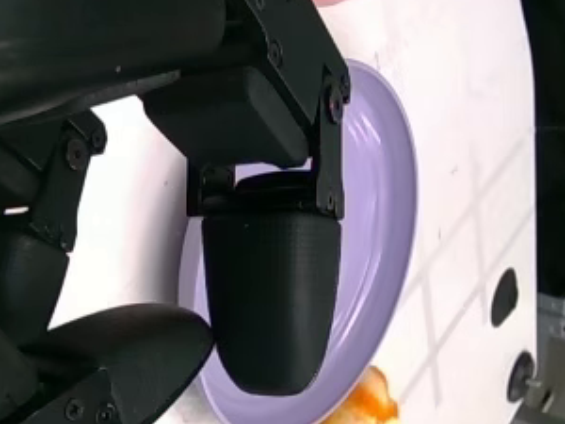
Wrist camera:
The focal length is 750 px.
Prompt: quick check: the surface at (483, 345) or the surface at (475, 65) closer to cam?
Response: surface at (475, 65)

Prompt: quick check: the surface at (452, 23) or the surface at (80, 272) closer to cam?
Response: surface at (80, 272)

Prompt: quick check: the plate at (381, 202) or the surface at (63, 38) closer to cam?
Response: surface at (63, 38)

